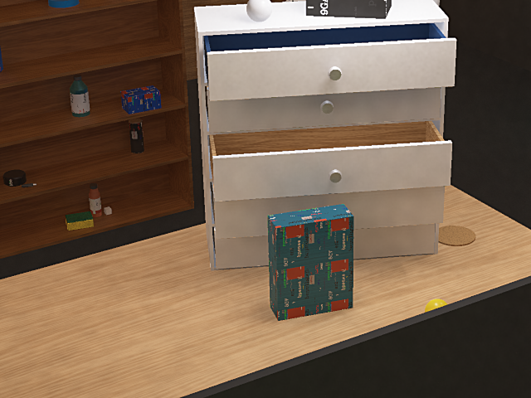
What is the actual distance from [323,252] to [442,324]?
1.314ft

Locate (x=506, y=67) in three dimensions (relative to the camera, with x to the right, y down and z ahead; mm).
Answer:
(1268, -692, 5975)

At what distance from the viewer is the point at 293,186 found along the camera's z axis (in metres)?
2.372

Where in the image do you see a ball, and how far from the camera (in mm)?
[259,10], 2353 mm

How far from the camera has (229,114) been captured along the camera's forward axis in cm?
240.6

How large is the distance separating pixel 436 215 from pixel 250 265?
0.432 meters

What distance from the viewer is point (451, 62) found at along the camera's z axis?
2.298m

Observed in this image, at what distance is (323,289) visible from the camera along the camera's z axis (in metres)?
2.372

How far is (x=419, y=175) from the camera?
239.2 centimetres

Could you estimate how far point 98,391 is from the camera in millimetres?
2161

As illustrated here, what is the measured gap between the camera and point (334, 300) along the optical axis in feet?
7.847

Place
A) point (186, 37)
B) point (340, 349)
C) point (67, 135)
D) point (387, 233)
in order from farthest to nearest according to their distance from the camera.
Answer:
point (186, 37)
point (67, 135)
point (387, 233)
point (340, 349)

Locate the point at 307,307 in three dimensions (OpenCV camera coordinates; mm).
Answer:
(88, 227, 2379)

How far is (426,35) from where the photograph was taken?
2466 millimetres

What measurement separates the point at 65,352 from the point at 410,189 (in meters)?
0.806

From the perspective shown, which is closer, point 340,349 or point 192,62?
point 340,349

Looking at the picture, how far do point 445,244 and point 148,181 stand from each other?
2179mm

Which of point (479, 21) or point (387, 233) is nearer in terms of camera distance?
point (387, 233)
